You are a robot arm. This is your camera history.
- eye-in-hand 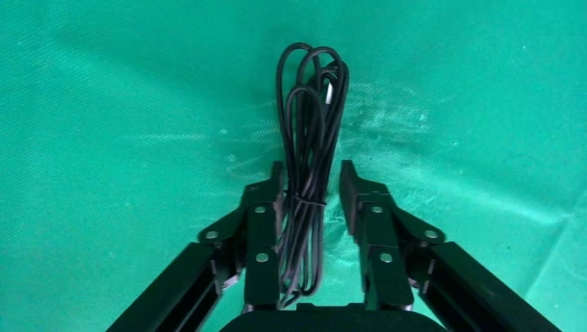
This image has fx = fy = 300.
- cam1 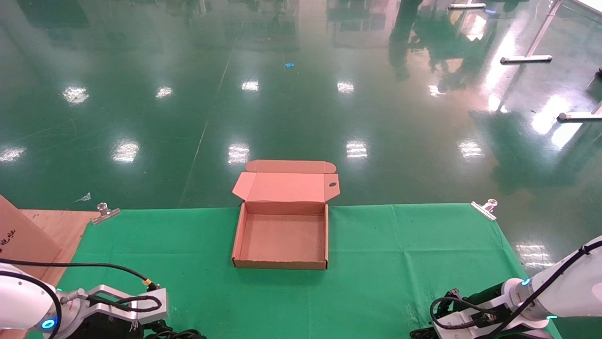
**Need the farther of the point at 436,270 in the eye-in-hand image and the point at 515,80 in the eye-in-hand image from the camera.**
the point at 515,80 in the eye-in-hand image

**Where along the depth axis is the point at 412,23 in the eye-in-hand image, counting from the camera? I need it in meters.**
0.157 metres

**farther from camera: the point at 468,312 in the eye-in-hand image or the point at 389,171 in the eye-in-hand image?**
the point at 389,171 in the eye-in-hand image

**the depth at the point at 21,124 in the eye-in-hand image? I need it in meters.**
0.138 metres

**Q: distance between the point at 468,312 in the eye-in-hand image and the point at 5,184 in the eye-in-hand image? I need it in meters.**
0.197 metres

